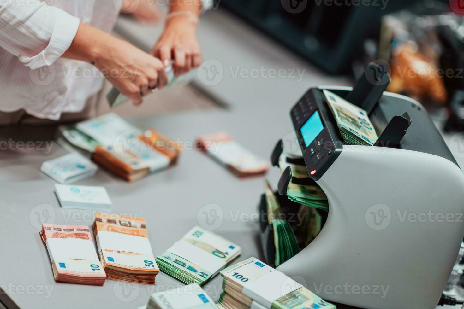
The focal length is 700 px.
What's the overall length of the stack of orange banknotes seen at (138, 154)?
0.138 m
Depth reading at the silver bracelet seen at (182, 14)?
1.179 m
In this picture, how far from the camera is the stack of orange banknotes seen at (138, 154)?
1.113 m
